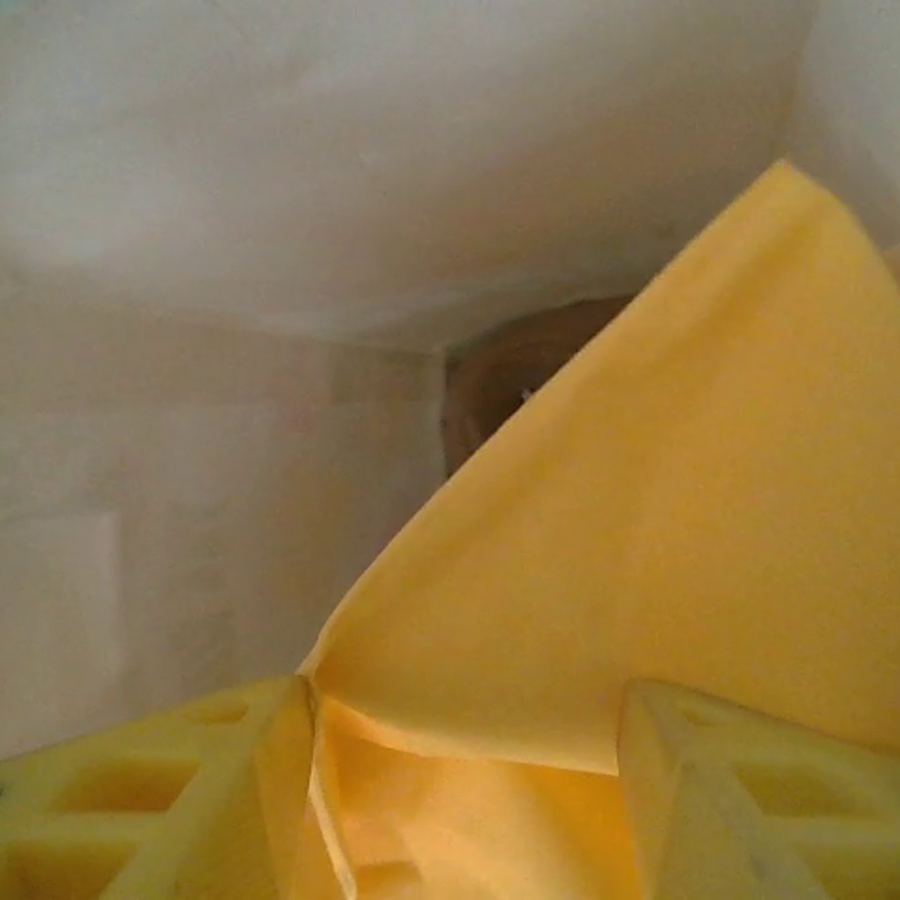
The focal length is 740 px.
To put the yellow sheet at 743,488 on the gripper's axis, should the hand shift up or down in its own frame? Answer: up
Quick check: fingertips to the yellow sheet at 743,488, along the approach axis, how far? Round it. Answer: around 1 cm
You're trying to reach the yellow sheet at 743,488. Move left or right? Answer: right
